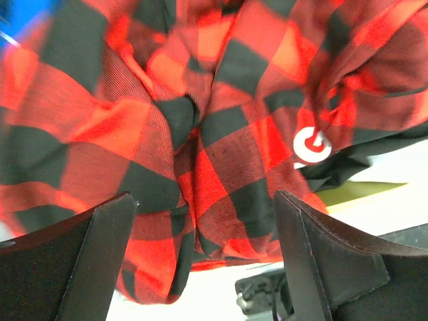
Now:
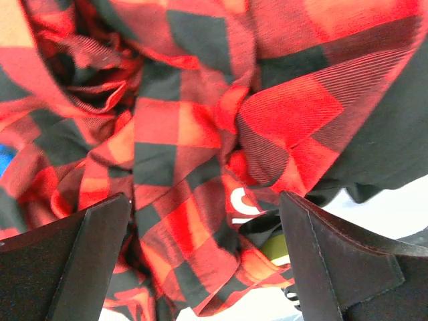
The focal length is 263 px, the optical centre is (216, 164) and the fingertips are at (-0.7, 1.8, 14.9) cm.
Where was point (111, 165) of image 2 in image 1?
[193, 54]
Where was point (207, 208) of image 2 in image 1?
[283, 134]
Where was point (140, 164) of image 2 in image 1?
[230, 64]
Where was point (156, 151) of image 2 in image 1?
[250, 58]
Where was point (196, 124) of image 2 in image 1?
[294, 48]
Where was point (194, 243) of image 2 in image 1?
[264, 165]
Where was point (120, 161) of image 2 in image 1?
[205, 55]
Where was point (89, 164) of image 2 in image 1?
[172, 40]
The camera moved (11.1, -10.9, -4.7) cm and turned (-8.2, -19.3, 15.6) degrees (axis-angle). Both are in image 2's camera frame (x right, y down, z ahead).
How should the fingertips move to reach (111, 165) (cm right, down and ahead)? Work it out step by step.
In image 1: (193, 54)
Lens distortion: small
Corrected for the turn = (193, 54) rotated by (8.2, 19.3, -15.6) degrees = (246, 5)
Shift in y = 5 - 165 = -160 px
Pixels from centre = 5 - 164 = -159 px
Depth = (focal length · move down - pixels from centre · move ahead) / shift = (263 · (-10.9) - (-159) · (-4.7)) / (-160) = (-2866.7 - 747.3) / (-160) = -3614 / (-160) = 22.6 cm
Right of the camera = (x - centre x) · depth / focal length = (111 - 216) · 22.6 / 263 = -9.0 cm
Down from the camera = (y - centre y) · depth / focal length = (165 - 164) · 22.6 / 263 = 0.1 cm
Offset = (right, down, depth) - fingertips = (-9.0, 0.1, 22.6) - (-0.7, 1.8, 14.9) = (-8.3, -1.7, 7.7) cm
Would the fingertips close on that exact spot? no
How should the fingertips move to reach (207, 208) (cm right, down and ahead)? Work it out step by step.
In image 1: (283, 134)
Lens distortion: small
Corrected for the turn = (283, 134) rotated by (8.2, 19.3, -15.6) degrees = (375, 53)
Shift in x = 375 - 207 = 168 px
Pixels from centre = 375 - 216 = 159 px
Depth = (focal length · move right - pixels from centre · move ahead) / shift = (263 · 11.1 - 159 · (-4.7)) / 168 = (2919.3 - (-747.3)) / 168 = 3666.6 / 168 = 21.8 cm
Right of the camera = (x - centre x) · depth / focal length = (207 - 216) · 21.8 / 263 = -0.7 cm
Down from the camera = (y - centre y) · depth / focal length = (208 - 164) · 21.8 / 263 = 3.6 cm
Offset = (right, down, depth) - fingertips = (-0.7, 3.6, 21.8) - (-0.7, 1.8, 14.9) = (0.0, 1.8, 6.9) cm
Would the fingertips close on that exact spot? no
